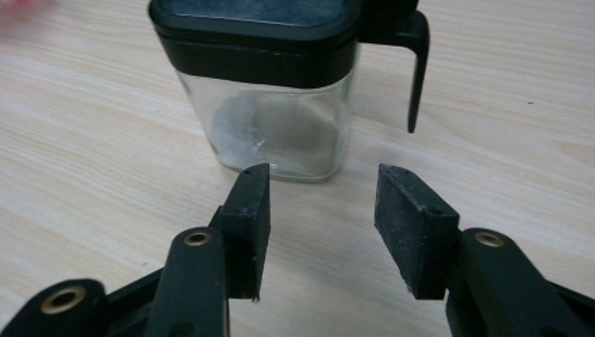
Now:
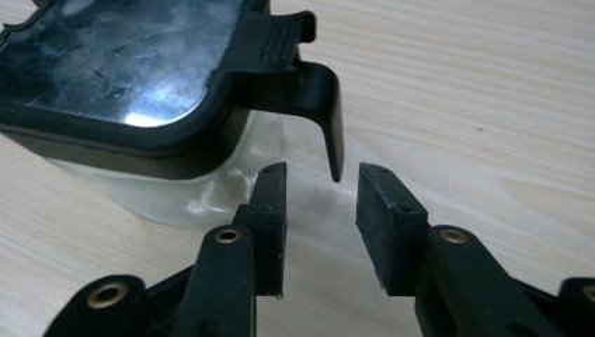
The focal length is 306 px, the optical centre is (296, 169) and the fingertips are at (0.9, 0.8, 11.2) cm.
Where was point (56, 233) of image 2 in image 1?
[148, 182]
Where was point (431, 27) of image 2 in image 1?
[473, 25]
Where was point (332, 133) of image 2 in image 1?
[424, 65]
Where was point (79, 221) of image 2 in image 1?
[168, 173]
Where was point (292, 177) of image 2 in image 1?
[360, 140]
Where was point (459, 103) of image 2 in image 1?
[507, 82]
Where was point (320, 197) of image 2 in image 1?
[387, 154]
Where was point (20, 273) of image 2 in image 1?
[119, 213]
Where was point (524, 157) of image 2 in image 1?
[575, 125]
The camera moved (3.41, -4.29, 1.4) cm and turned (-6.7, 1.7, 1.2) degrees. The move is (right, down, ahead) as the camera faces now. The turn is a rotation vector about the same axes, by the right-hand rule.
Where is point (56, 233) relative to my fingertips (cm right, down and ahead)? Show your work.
In image 1: (148, 182)
Lens distortion: small
Corrected for the turn = (148, 182) rotated by (6.7, -1.7, -1.2) degrees = (136, 149)
Shift in y = 149 - 233 = -84 px
Pixels from centre = 149 - 169 = -20 px
Depth = (focal length * move down - pixels from centre * move ahead) / shift = (306 * (-4.29) - (-20) * 1.4) / (-84) = (-1312.74 - (-28)) / (-84) = -1284.74 / (-84) = 15.3 cm
Right of the camera ≈ -12.2 cm
Down from the camera ≈ 3.2 cm
From the fingertips = (right, down, depth) - fingertips = (-12.2, 3.2, 15.3) - (0.9, 0.8, 11.2) = (-13.1, 2.4, 4.1) cm
Between the fingers? no
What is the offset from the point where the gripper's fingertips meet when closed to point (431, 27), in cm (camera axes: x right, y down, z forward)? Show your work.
In image 1: (473, 25)
Lens distortion: small
Corrected for the turn = (473, 25) rotated by (6.7, -1.7, -1.2) degrees = (469, -22)
Shift in y = -22 - 27 = -49 px
Pixels from centre = -22 - 169 = -191 px
Depth = (focal length * move down - pixels from centre * move ahead) / shift = (306 * (-4.29) - (-191) * 1.4) / (-49) = (-1312.74 - (-267.4)) / (-49) = -1045.34 / (-49) = 21.3 cm
Right of the camera ≈ 9.5 cm
Down from the camera ≈ -9.9 cm
From the fingertips = (right, down, depth) - fingertips = (9.5, -9.9, 21.3) - (0.9, 0.8, 11.2) = (8.6, -10.7, 10.1) cm
Between the fingers? no
